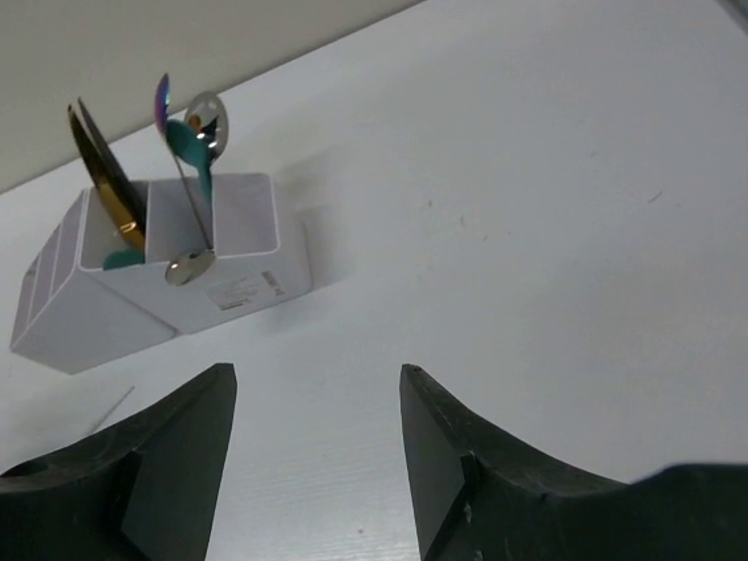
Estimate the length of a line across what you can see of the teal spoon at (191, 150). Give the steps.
True size: about 5.9 cm
Opposite edges: (170, 120), (212, 181)
Size in pixels = sqrt((212 - 170)^2 + (181 - 120)^2) = 74 px
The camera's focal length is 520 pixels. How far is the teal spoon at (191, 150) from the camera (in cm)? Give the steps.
Depth = focal length * true size / size in pixels = 520 * 5.9 / 74 = 41.5 cm
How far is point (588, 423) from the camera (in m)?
0.345
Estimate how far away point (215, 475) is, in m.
0.128
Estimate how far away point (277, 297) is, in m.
0.476
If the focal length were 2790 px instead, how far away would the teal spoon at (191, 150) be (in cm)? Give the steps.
Depth = focal length * true size / size in pixels = 2790 * 5.9 / 74 = 222.4 cm
